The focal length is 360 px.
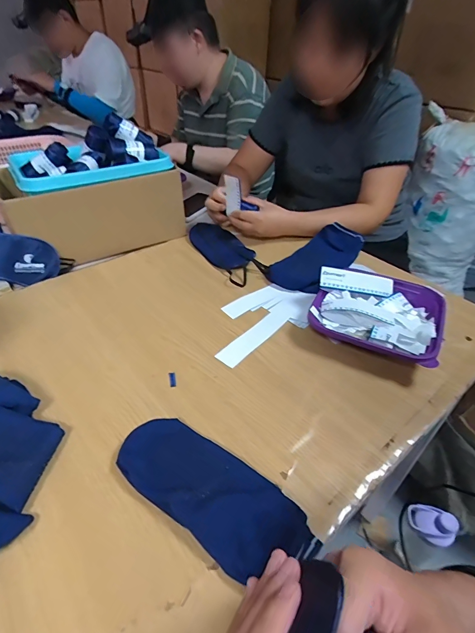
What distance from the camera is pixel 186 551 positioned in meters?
0.33

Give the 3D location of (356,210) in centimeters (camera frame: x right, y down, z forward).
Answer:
(27.8, -24.7, 83.4)

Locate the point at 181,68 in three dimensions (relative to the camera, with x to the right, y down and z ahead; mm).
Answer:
(-185, -822, 1183)

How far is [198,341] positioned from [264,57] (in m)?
2.08

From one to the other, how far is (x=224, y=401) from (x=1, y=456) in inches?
9.61

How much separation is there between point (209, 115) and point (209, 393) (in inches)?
46.41

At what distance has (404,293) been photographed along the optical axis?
0.59 m

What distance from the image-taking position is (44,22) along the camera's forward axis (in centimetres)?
169.4

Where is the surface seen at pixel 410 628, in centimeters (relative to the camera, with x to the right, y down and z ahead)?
(8.9, 16.0, 18.2)

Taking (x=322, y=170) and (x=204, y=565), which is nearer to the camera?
(x=204, y=565)

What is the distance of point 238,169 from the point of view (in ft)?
3.24

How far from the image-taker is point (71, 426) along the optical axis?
1.388 ft

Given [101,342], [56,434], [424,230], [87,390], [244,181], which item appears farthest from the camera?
[424,230]

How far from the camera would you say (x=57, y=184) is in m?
0.63

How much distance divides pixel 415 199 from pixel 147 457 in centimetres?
166.5

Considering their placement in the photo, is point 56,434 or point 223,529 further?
point 56,434

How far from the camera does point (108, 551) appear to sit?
1.061 feet

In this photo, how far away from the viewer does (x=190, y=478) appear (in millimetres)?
359

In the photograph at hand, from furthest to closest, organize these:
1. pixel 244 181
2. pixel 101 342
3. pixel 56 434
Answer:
pixel 244 181 → pixel 101 342 → pixel 56 434

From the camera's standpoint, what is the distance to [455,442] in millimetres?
909

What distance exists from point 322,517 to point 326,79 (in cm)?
78.5

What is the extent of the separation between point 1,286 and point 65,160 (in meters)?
0.27

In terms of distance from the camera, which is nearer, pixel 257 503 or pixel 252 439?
pixel 257 503
